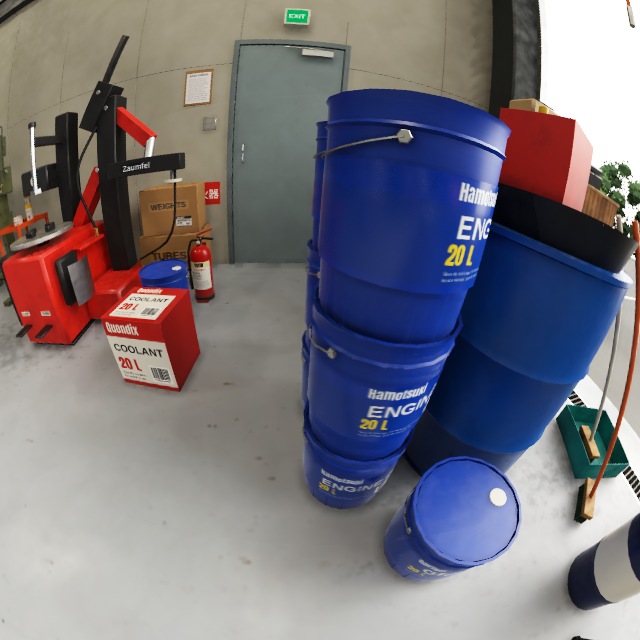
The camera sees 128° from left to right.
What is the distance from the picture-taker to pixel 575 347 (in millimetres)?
490

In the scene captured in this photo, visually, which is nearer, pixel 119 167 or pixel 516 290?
pixel 516 290

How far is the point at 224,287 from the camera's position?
2.118 m

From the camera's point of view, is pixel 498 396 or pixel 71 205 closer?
pixel 498 396

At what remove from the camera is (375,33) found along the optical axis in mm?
1515

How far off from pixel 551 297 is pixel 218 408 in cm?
123.3

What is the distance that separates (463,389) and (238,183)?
2247mm

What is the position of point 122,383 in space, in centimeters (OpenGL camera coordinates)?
(-98.9, -31.8, -117.5)

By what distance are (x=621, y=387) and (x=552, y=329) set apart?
2.097 m

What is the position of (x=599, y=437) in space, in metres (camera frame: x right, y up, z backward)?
(1.595, -0.670, -0.974)

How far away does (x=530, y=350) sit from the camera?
54.7 centimetres

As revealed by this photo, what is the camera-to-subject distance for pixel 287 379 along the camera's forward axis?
4.418 feet

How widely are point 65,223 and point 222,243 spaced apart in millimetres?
1391

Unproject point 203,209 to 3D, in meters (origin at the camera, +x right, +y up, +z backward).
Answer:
(-0.952, 0.903, -2.091)

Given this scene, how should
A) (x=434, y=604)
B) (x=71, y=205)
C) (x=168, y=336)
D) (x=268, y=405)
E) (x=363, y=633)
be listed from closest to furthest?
(x=363, y=633) < (x=434, y=604) < (x=168, y=336) < (x=268, y=405) < (x=71, y=205)

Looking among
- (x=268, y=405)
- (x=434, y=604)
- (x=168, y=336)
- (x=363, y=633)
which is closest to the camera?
(x=363, y=633)

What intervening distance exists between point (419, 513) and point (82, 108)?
11.461 ft

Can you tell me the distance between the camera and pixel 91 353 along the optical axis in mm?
1313

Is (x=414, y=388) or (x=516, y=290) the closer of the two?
(x=414, y=388)

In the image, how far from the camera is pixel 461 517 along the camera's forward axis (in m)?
0.502

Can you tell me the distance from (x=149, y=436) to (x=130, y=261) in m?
1.353

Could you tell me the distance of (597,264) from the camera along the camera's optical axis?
0.419 metres

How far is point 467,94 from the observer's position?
1839mm
